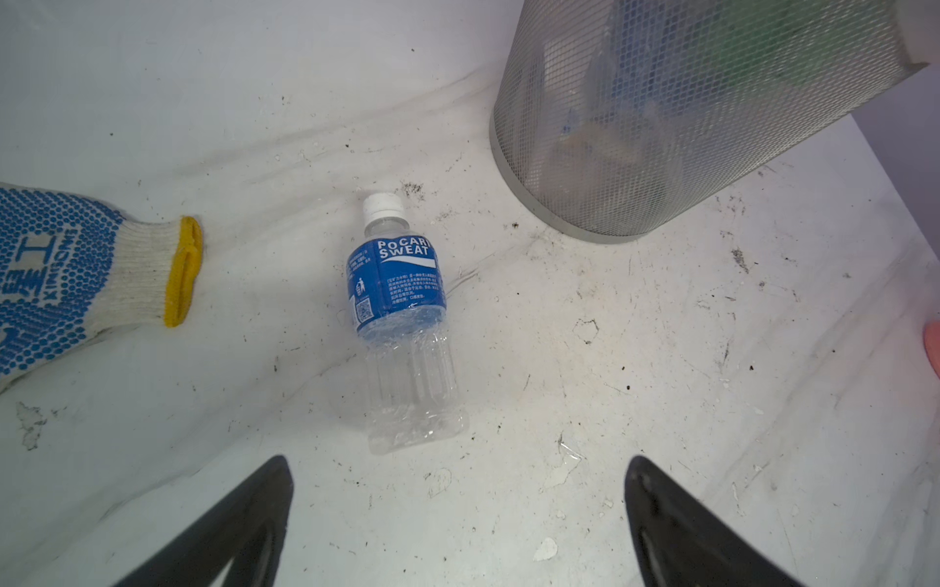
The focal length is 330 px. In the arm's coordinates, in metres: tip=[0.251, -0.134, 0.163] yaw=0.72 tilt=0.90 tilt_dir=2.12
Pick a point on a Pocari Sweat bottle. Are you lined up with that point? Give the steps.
Pocari Sweat bottle: pixel (393, 272)
Going straight down, the gripper lands at: (412, 458)
Offset right in the picture ≈ -0.022 m
Offset up in the picture ≈ 0.099 m
Picture right, in the arm's axes = (cos(yaw), sin(yaw)) = (cos(0.72), sin(0.72)) = (0.752, 0.659)
Picture up, in the arm's axes = (-sin(yaw), cos(yaw)) = (-0.659, 0.752)
Move = offset right · picture right + offset up · picture up = -0.022 · (0.752, 0.659) + 0.099 · (-0.659, 0.752) = (-0.082, 0.060) m
Goal = tip + move = (0.251, -0.134) + (-0.082, 0.060) = (0.169, -0.074) m
Distance to move = √((-0.082)² + 0.060²) = 0.102 m
Lined up (within 0.02 m)? 0.102 ≥ 0.02, so no
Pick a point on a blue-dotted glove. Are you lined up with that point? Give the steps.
Blue-dotted glove: pixel (96, 272)
Going straight down, the gripper lands at: (412, 458)
Offset right in the picture ≈ -0.213 m
Offset up in the picture ≈ 0.107 m
Picture right, in the arm's axes = (cos(yaw), sin(yaw)) = (cos(0.72), sin(0.72)) = (0.752, 0.659)
Picture up, in the arm's axes = (-sin(yaw), cos(yaw)) = (-0.659, 0.752)
Move = offset right · picture right + offset up · picture up = -0.213 · (0.752, 0.659) + 0.107 · (-0.659, 0.752) = (-0.231, -0.060) m
Goal = tip + move = (0.251, -0.134) + (-0.231, -0.060) = (0.020, -0.194) m
Distance to move = √((-0.231)² + (-0.060)²) = 0.239 m
Lined up (within 0.02 m)? 0.239 ≥ 0.02, so no
